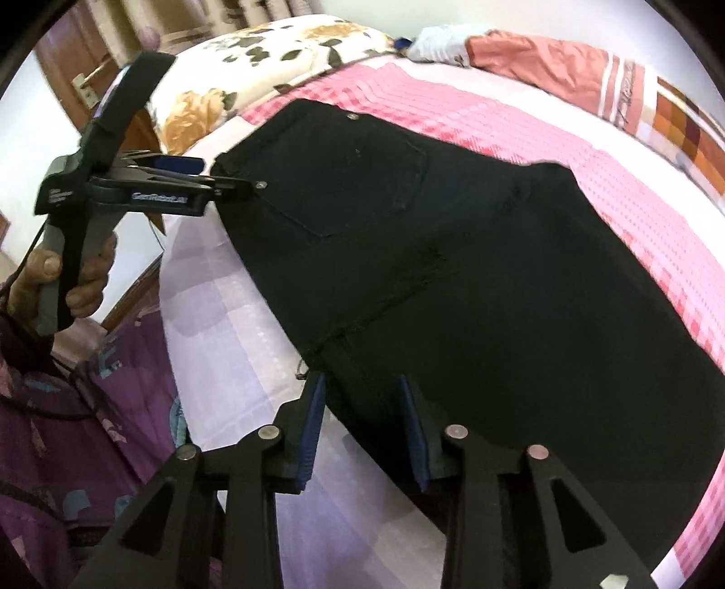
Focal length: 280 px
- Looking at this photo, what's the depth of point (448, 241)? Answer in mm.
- roughly 162 mm
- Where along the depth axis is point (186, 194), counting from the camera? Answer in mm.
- roughly 134 mm
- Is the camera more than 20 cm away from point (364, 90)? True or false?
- true
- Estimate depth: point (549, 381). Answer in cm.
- roughly 11.4 cm
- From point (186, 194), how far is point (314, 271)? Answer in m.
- roughly 0.097 m
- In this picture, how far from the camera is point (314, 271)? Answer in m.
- roughly 0.176 m
